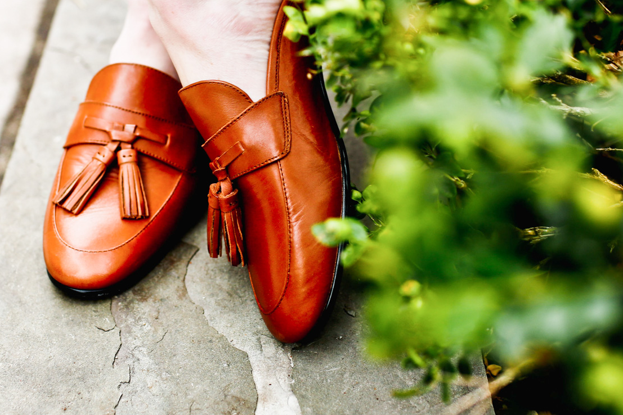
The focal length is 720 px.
* **point x=157, y=175 camera range:** 54 cm
* **distance the loafer tassel at x=225, y=220 to the shoe sole at x=345, y=208:** 8 cm
* **camera range to the backless mule shoe at x=277, y=184:** 47 cm
* **the backless mule shoe at x=277, y=184 / point x=44, y=131 distance:** 27 cm
* **measured distance point x=157, y=175 to point x=180, y=31:** 11 cm
